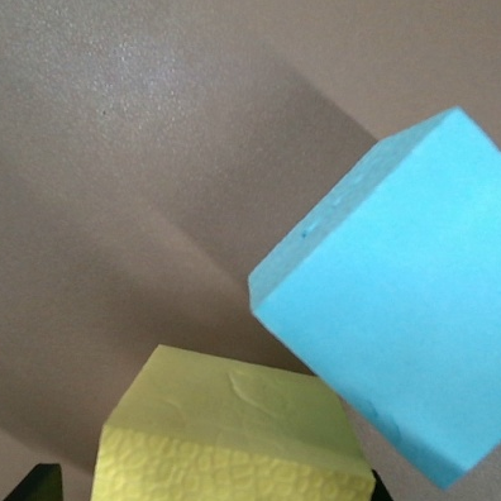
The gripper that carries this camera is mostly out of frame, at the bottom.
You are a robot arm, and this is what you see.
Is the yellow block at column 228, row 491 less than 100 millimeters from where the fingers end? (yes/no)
Yes
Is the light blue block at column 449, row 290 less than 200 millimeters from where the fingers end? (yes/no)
Yes
